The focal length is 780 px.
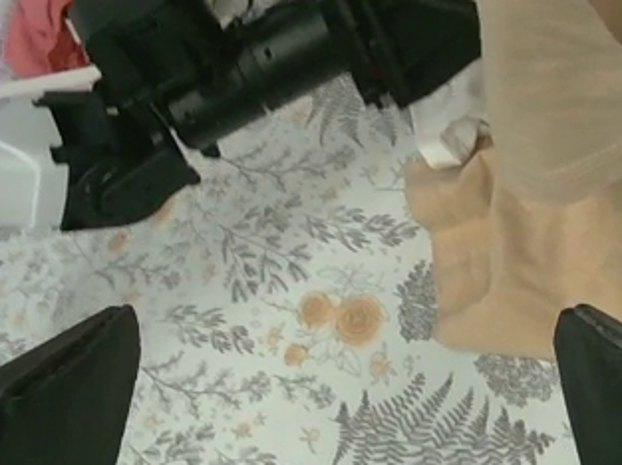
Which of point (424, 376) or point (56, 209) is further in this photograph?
point (424, 376)

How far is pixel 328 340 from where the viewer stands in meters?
0.60

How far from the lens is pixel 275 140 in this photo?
0.72 metres

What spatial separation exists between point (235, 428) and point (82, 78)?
13.82 inches

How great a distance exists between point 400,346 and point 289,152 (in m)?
0.22

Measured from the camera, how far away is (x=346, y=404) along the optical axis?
0.57 metres

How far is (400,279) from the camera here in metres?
0.59

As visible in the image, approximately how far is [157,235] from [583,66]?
554mm

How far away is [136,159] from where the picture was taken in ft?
1.51

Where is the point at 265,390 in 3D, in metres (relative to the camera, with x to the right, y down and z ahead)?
(-0.035, 0.123, 0.613)

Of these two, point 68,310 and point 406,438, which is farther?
point 68,310

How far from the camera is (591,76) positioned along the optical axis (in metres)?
0.25

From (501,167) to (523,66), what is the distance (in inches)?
2.84

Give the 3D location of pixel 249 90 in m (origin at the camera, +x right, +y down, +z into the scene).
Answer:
(-0.036, -0.083, 0.458)

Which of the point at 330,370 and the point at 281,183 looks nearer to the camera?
the point at 330,370

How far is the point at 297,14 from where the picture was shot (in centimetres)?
44.9

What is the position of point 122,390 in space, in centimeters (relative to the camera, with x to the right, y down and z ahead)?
(-3.4, 2.8, 14.2)

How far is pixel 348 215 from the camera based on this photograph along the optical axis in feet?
2.10

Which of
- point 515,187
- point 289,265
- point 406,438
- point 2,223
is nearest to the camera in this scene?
point 515,187

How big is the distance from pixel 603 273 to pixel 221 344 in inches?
12.39

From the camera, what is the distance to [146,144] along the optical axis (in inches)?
18.22

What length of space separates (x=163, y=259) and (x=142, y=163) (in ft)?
0.92

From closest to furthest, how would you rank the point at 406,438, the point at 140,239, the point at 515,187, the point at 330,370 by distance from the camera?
the point at 515,187 < the point at 406,438 < the point at 330,370 < the point at 140,239
